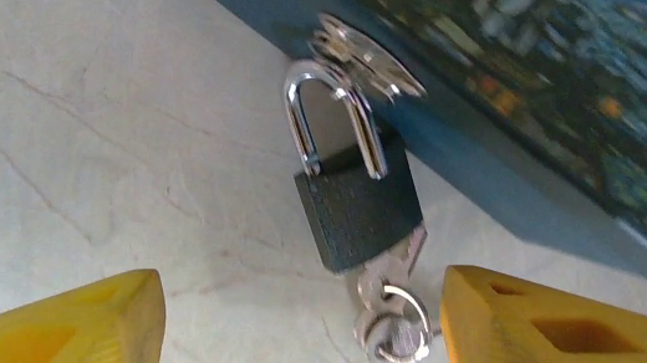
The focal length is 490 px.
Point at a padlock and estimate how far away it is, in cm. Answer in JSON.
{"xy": [358, 197], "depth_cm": 12.7}
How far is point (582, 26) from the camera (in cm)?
7.7
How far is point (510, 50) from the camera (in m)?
0.076
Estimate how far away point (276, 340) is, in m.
0.141
